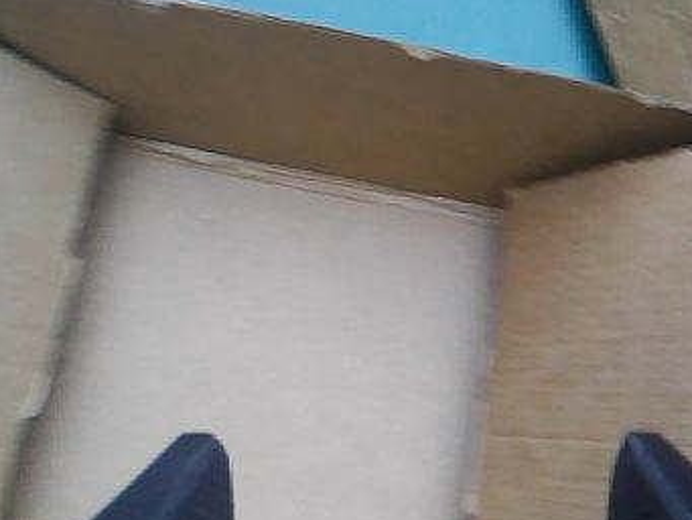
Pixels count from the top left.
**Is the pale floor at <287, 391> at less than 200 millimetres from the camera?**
No.

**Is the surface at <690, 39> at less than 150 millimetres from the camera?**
No.

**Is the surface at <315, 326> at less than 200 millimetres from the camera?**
No.

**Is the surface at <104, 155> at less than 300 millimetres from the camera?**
No.

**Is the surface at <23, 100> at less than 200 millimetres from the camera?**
No.

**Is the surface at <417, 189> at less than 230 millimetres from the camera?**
No.

